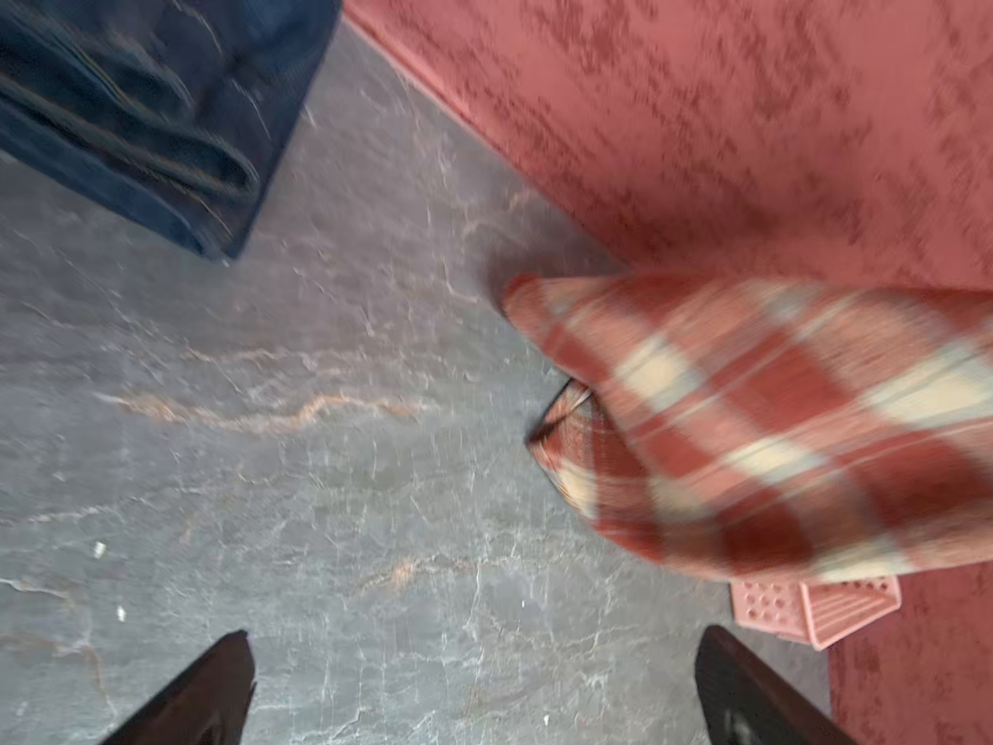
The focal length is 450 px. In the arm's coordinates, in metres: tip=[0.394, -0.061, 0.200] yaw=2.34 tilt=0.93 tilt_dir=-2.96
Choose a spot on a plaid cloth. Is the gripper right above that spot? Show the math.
Plaid cloth: pixel (805, 432)
Going straight down, the gripper lands at: (256, 581)
Gap right in the image: about 0.267 m
Gap up in the image: about 0.076 m
Image right, in the arm's axes = (cos(yaw), sin(yaw)) = (cos(2.34), sin(2.34)) = (-0.696, 0.718)
Image up, in the arm's axes = (-sin(yaw), cos(yaw)) = (-0.718, -0.696)
Move = gap right * image right + gap up * image up = 0.267 * (-0.696, 0.718) + 0.076 * (-0.718, -0.696) = (-0.240, 0.139) m
New position = tip + move = (0.394, -0.061) + (-0.240, 0.139) = (0.154, 0.078) m
Length of the move = sqrt((-0.240)^2 + 0.139^2) = 0.277 m
Lined up (within 0.02 m)? 0.277 >= 0.02, so no
